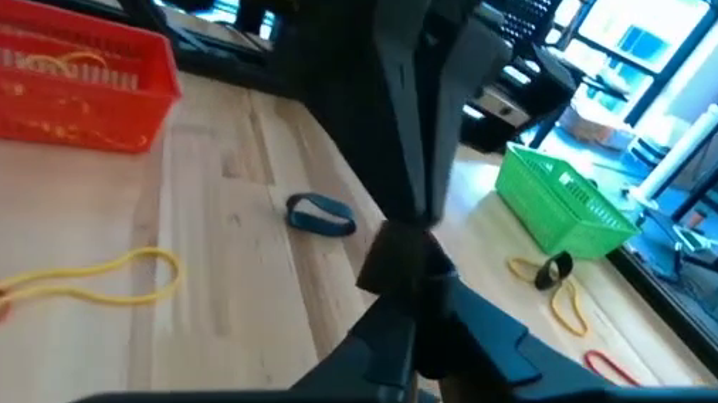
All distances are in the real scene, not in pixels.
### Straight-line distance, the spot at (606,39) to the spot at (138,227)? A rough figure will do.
roughly 4654 mm

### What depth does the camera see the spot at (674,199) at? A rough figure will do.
Depth: 3684 mm.

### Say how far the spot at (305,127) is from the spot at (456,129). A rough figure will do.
approx 369 mm

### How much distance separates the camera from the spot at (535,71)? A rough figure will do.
Approximately 206 mm.

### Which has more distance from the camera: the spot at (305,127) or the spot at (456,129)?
That's the spot at (305,127).

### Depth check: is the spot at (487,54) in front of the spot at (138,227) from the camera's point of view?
Yes

